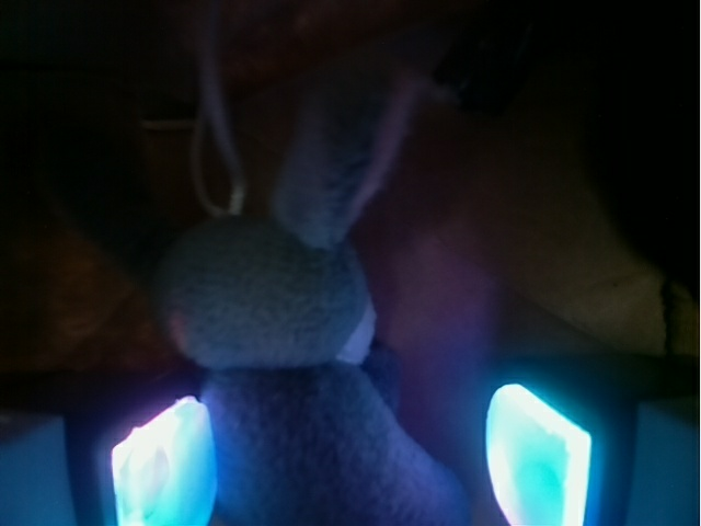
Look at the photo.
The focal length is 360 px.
Q: distance between the spot at pixel x=586, y=324 and the spot at pixel x=521, y=161? Report lengths in m. A rough figure will do.
0.03 meters.
quick q: the spot at pixel x=642, y=294 under 0.04 meters from the cam?
No.
How far apart are the spot at pixel x=642, y=294 and the spot at pixel x=558, y=209 in real space, point to point? Report lengths in m. A rough figure will do.
0.02 meters.
